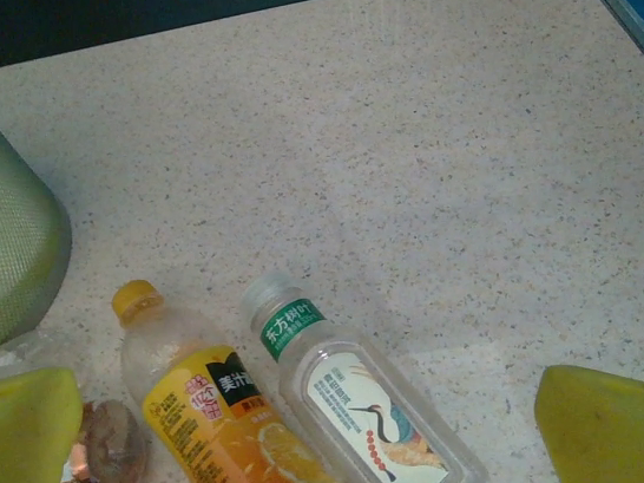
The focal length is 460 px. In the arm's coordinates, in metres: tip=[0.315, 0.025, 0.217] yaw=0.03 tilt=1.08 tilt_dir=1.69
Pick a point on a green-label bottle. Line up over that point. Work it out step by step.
Green-label bottle: pixel (356, 403)
Going straight down, the gripper lands at: (358, 474)
Error right in the picture ≈ 0.002 m
Error up in the picture ≈ 0.031 m
Picture right, in the arm's axes = (cos(yaw), sin(yaw)) = (cos(0.03), sin(0.03)) = (1.000, 0.030)
Picture up, in the arm's axes = (-sin(yaw), cos(yaw)) = (-0.030, 1.000)
Move = error right · picture right + error up · picture up = 0.002 · (1.000, 0.030) + 0.031 · (-0.030, 1.000) = (0.001, 0.031) m
New position = tip + move = (0.315, 0.025) + (0.001, 0.031) = (0.316, 0.056) m
Length of the move = √(0.001² + 0.031²) = 0.031 m
Lined up already (within 0.02 m)? 0.031 ≥ 0.02, so no
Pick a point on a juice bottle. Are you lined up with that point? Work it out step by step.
Juice bottle: pixel (215, 415)
Going straight down, the gripper lands at: (358, 474)
Error right in the picture ≈ -0.071 m
Error up in the picture ≈ 0.028 m
Picture right, in the arm's axes = (cos(yaw), sin(yaw)) = (cos(0.03), sin(0.03)) = (1.000, 0.030)
Picture up, in the arm's axes = (-sin(yaw), cos(yaw)) = (-0.030, 1.000)
Move = error right · picture right + error up · picture up = -0.071 · (1.000, 0.030) + 0.028 · (-0.030, 1.000) = (-0.072, 0.026) m
New position = tip + move = (0.315, 0.025) + (-0.072, 0.026) = (0.243, 0.051) m
Length of the move = √((-0.072)² + 0.026²) = 0.077 m
Lined up (within 0.02 m)? 0.077 ≥ 0.02, so no
